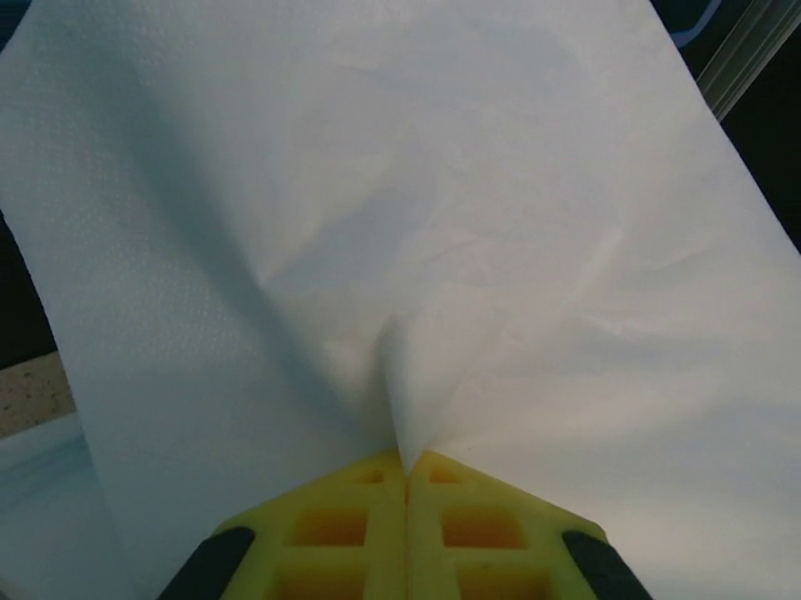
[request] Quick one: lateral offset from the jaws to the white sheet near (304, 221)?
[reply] left: 0.022 meters
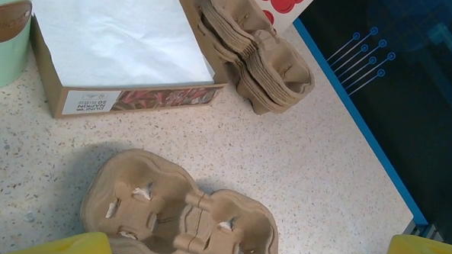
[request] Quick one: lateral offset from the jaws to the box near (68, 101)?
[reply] left: 0.180 meters
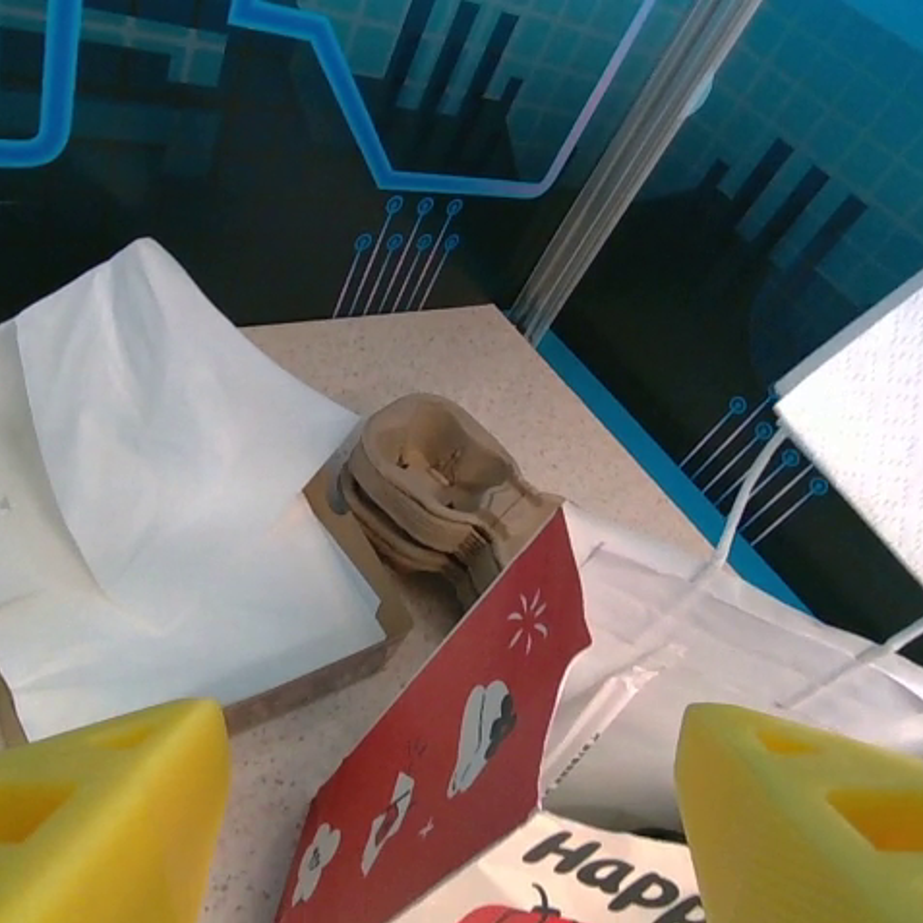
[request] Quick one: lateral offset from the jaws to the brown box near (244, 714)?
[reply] left: 0.109 meters
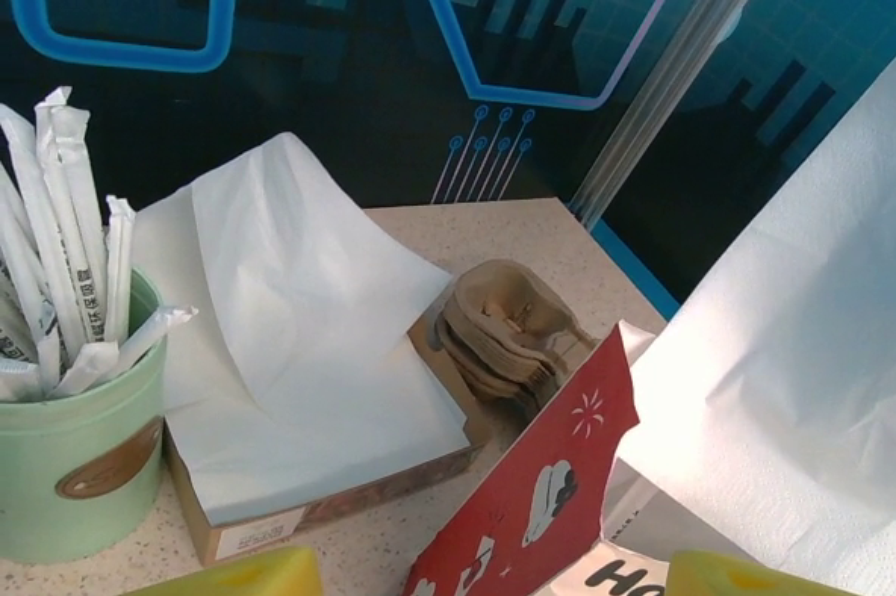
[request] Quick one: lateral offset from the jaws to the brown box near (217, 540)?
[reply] left: 0.161 meters
